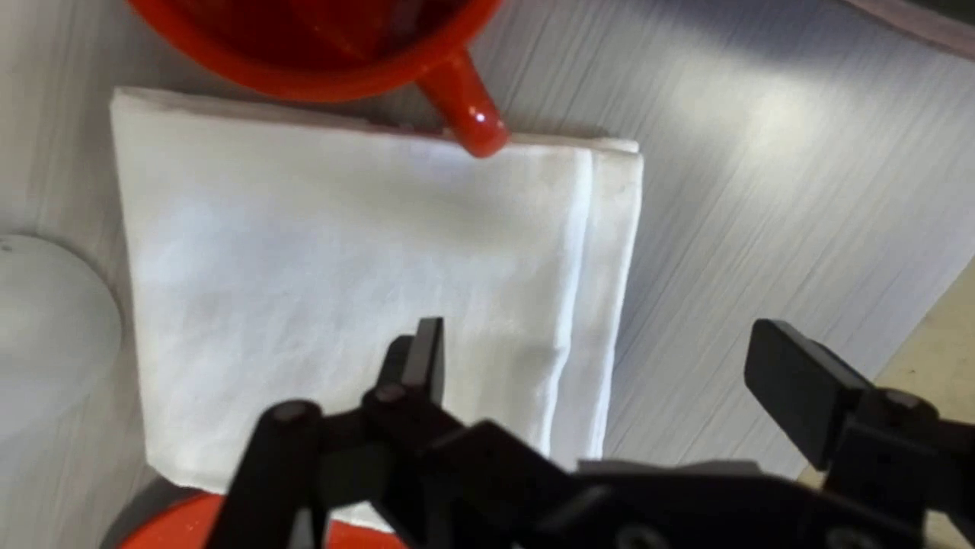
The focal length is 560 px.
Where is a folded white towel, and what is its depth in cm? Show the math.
Position in the image: (343, 251)
Edges: (131, 285), (616, 336)
Apparent span = √((616 - 131)² + (336 - 285)²) = 488 px
Actual span ≈ 16.7 cm
Depth = focal length × actual span / apparent span = 560 × 16.7 / 488 = 19.2 cm
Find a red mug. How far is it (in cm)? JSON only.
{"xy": [327, 81], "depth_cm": 13.1}
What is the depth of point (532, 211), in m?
0.174
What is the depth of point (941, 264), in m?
0.197
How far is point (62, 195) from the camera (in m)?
0.210
